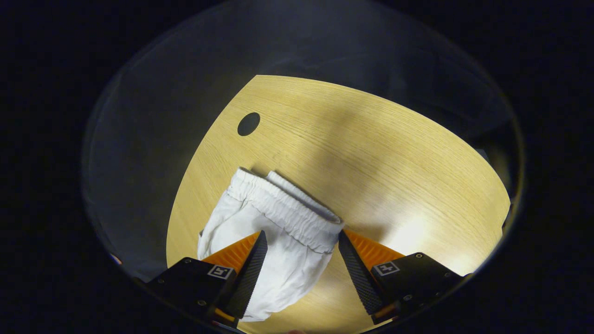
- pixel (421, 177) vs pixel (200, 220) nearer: pixel (421, 177)
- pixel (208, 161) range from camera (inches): 11
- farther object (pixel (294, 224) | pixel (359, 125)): pixel (359, 125)
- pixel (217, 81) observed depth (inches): 10
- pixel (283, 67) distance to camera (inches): 14
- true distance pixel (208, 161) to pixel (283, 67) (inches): 15
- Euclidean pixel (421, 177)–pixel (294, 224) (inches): 7
